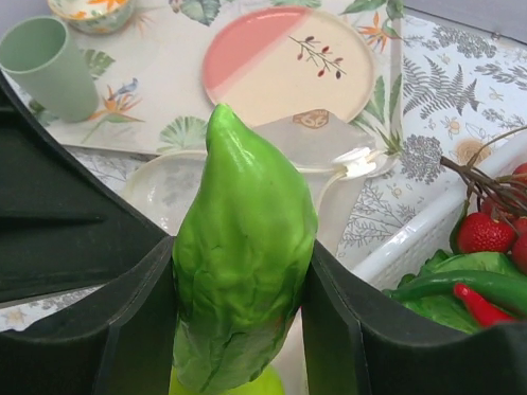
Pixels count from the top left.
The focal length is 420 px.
If I tell the robot to shift its gripper rightward in the camera frame, will that help it reach the red chili near (486, 313)?
Options: yes | no
yes
Moving sideways at a steady speed, the red chili near (486, 313) would exit the picture slowest by heading which way, left or right?
Options: left | right
left
